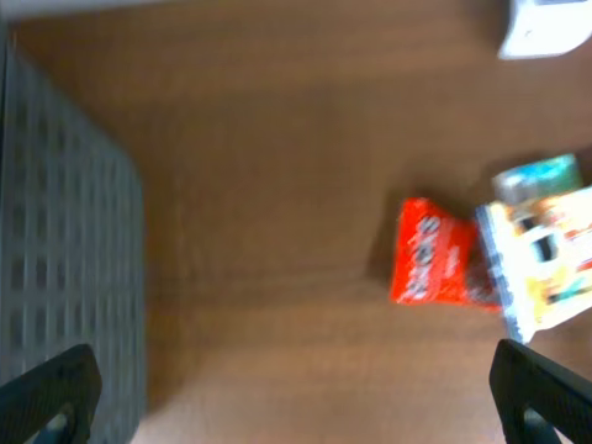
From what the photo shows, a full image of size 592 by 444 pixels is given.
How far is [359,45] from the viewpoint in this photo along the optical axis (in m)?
0.508

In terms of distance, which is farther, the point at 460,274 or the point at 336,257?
the point at 336,257

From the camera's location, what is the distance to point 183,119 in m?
0.518

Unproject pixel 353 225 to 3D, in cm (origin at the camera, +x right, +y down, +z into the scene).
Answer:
(6.8, 0.4, 47.6)

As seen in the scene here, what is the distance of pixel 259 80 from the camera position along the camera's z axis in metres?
0.515

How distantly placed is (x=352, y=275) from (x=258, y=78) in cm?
27.7

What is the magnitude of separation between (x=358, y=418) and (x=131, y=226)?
1.101 ft

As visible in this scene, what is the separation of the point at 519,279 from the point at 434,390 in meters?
0.161

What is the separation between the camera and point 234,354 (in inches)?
18.44

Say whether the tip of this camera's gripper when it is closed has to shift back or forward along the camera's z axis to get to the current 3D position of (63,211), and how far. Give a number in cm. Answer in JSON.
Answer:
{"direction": "forward", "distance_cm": 21.6}

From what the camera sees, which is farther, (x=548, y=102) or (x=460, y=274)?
(x=548, y=102)

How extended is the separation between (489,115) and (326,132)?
0.644 ft

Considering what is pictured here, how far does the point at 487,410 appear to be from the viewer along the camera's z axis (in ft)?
1.418

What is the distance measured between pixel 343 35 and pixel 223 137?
20.2 cm

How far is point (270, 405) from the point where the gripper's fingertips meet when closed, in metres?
0.403

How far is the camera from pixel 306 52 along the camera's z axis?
1.687 ft

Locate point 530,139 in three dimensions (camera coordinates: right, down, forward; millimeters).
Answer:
(278, -97, 469)

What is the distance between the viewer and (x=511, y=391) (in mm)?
87

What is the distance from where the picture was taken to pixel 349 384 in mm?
451

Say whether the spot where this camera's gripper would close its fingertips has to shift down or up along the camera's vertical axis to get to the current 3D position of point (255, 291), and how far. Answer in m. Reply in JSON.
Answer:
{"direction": "down", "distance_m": 0.049}

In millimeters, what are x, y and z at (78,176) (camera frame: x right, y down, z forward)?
(-186, -39, 341)

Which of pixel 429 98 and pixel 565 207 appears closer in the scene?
pixel 565 207

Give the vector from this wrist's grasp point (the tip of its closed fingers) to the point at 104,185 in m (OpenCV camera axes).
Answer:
(-0.187, -0.070, 0.296)

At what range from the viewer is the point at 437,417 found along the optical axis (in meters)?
0.437

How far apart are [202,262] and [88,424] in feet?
1.317
